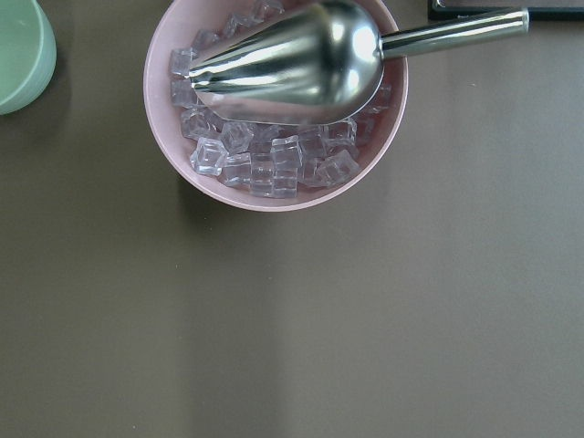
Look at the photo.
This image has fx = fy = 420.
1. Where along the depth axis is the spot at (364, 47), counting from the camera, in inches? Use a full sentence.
The z-distance from the camera to the spot at (364, 47) is 11.4 in.
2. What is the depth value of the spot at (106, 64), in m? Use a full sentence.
The spot at (106, 64) has a depth from the camera of 0.423 m.
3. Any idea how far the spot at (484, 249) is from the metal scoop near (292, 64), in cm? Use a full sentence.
The direct distance between the spot at (484, 249) and the metal scoop near (292, 64) works out to 24.2 cm.
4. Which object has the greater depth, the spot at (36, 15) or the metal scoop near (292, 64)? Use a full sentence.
Of the pair the spot at (36, 15) and the metal scoop near (292, 64), the one farther out is the spot at (36, 15).
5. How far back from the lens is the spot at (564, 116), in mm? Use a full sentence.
The depth of the spot at (564, 116) is 392 mm.
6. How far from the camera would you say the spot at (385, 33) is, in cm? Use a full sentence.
The distance between the lens and the spot at (385, 33) is 30.9 cm.
